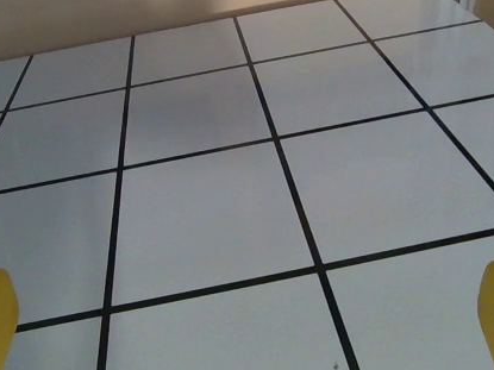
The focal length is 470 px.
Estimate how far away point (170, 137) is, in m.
0.315
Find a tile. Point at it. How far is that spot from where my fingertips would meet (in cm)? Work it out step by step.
Where the fingertips would meet: at (243, 291), depth ≈ 9.3 cm
Tile: at (258, 342), depth ≈ 19.3 cm
Ahead = object depth − fingertip depth = 19.3 − 9.3 = 10.0 cm
Right of the fingertips ≈ 0.9 cm
Down from the fingertips ≈ 5.8 cm
Distance = √(ahead² + right² + down²) = √(10.0² + 0.9² + 5.8²) = 11.6 cm
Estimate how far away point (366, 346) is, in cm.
18.5
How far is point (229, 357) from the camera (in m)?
0.189
